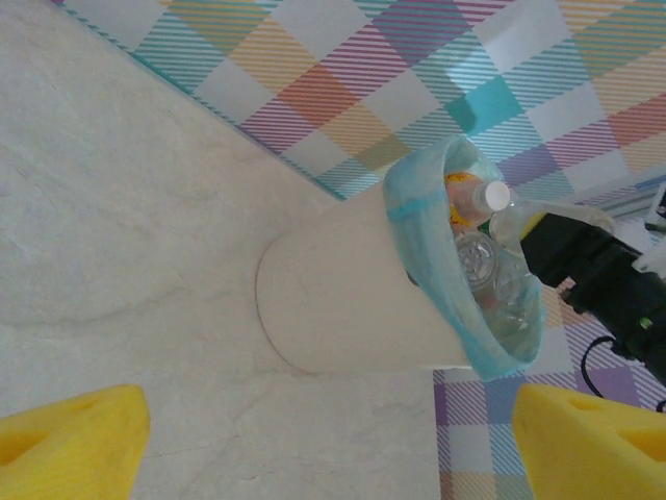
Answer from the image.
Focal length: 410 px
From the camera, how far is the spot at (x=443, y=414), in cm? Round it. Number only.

89

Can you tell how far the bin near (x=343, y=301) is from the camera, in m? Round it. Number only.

0.46

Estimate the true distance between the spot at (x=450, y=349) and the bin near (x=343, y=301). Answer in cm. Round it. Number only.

12

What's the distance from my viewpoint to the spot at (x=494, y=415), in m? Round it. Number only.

0.82

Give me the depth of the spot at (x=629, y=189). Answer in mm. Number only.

756

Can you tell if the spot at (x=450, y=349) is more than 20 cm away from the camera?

yes

